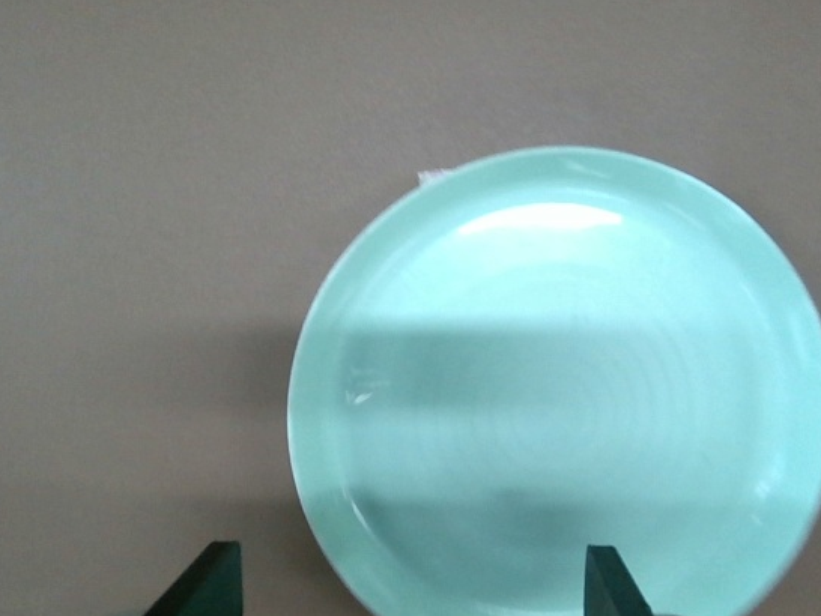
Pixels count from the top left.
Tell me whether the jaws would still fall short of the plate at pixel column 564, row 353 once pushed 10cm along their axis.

No

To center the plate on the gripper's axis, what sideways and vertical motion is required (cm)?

Right by 5.1cm, up by 5.2cm

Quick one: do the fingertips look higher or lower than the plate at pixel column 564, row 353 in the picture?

Lower

